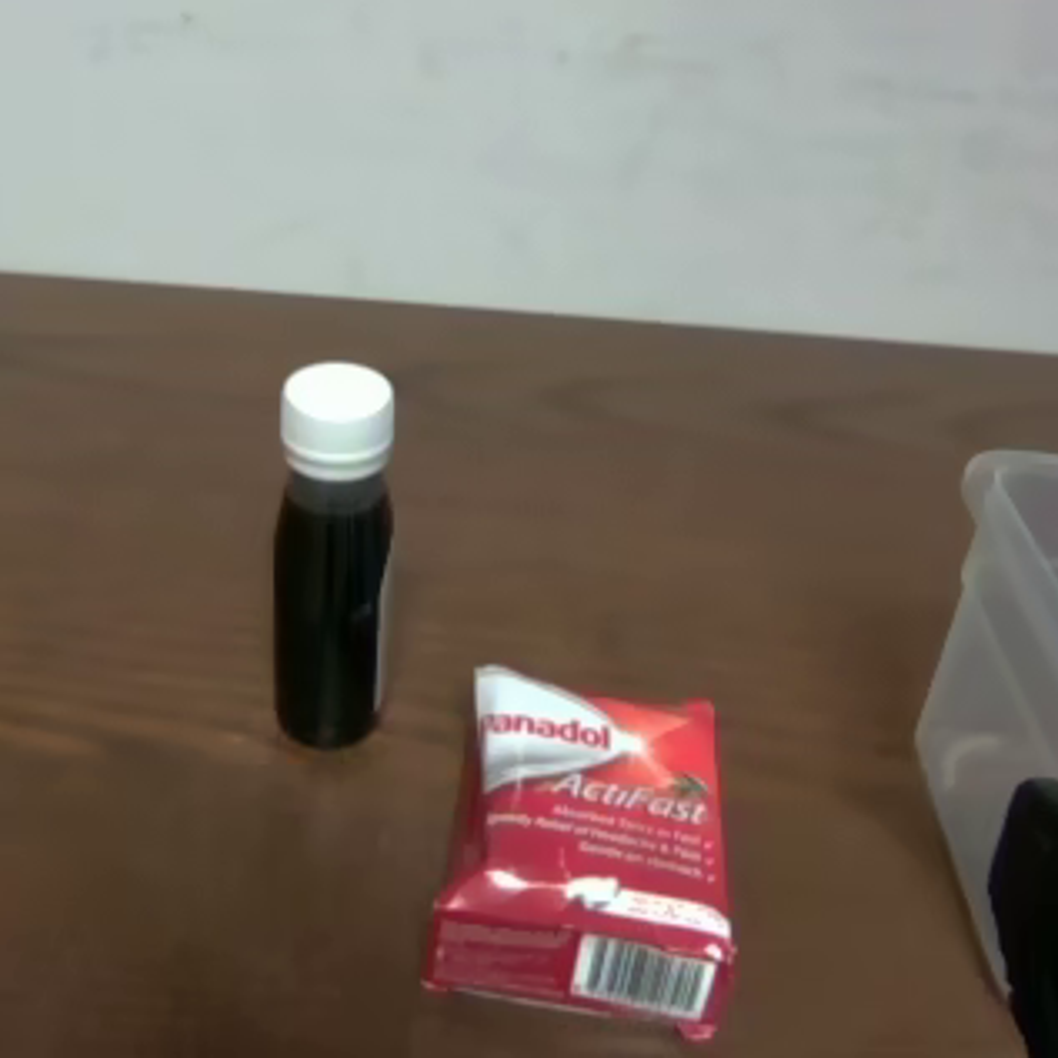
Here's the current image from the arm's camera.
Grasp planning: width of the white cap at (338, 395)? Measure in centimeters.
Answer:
2.8 cm
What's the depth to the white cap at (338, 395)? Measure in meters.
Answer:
0.281 m
